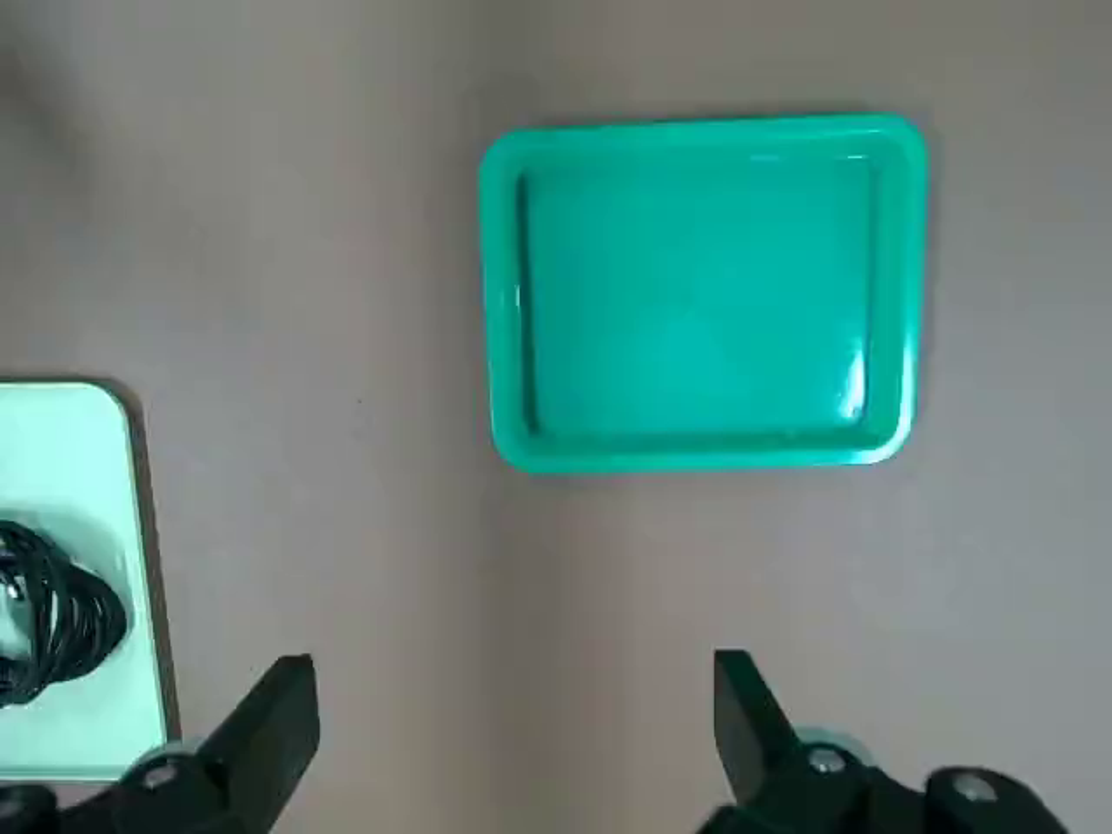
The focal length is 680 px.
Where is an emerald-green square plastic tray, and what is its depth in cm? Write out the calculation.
Pixel: (704, 285)
Endpoints: (485, 302), (921, 287)
Size in the image = sqrt((921 - 485)**2 + (302 - 287)**2) = 436 px
True size ~ 33.8 cm
Distance from the camera = focal length * true size / size in the image = 680 * 33.8 / 436 = 52.7 cm
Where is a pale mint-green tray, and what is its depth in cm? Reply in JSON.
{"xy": [66, 473], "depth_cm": 59.0}
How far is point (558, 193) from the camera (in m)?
0.534
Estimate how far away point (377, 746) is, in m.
0.630
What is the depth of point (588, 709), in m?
0.613
